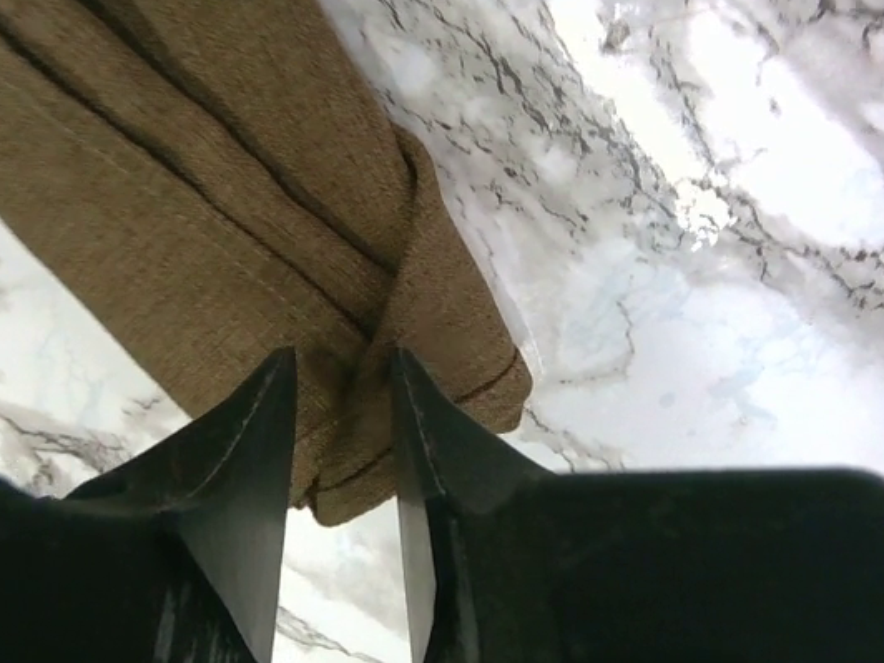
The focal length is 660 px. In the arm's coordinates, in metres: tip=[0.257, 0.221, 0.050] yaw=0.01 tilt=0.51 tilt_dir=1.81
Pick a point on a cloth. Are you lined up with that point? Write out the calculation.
Cloth: at (115, 49)
Spot straight below the gripper: (351, 334)
Error right in the image ≈ -0.053 m
Error up in the image ≈ 0.069 m
Image right, in the arm's axes = (cos(yaw), sin(yaw)) = (cos(0.01), sin(0.01)) = (1.000, 0.010)
Image up, in the arm's axes = (-sin(yaw), cos(yaw)) = (-0.010, 1.000)
Move = error right × image right + error up × image up = -0.053 × (1.000, 0.010) + 0.069 × (-0.010, 1.000) = (-0.054, 0.068) m
New position = tip + move = (0.257, 0.221) + (-0.054, 0.068) = (0.203, 0.289) m
Distance to move = √((-0.054)² + 0.068²) = 0.087 m
Lined up (within 0.02 m)? 0.087 ≥ 0.02, so no
